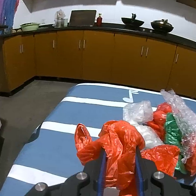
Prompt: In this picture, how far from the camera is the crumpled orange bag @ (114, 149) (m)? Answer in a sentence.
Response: It's about 0.109 meters away.

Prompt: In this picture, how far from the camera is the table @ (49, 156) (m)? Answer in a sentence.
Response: It's about 0.218 meters away.

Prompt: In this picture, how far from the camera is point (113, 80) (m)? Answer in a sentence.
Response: It's about 1.742 meters away.

